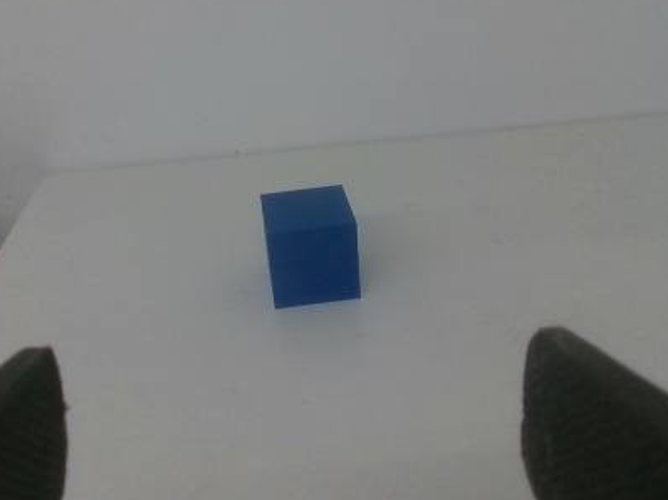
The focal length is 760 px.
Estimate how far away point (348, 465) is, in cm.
33.5
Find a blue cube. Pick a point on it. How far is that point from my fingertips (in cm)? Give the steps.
Where the fingertips would meet: pixel (299, 397), depth ≈ 11.9 cm
Blue cube: pixel (311, 223), depth ≈ 41.5 cm
Ahead = object depth - fingertip depth = 41.5 - 11.9 = 29.6 cm
Right of the fingertips ≈ 1.6 cm
Down from the fingertips ≈ -1.7 cm
Straight-line distance = √(ahead² + right² + down²) = √(29.6² + 1.6² + (-1.7)²) = 29.7 cm
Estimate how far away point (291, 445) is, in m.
0.349
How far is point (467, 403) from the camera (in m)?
0.361
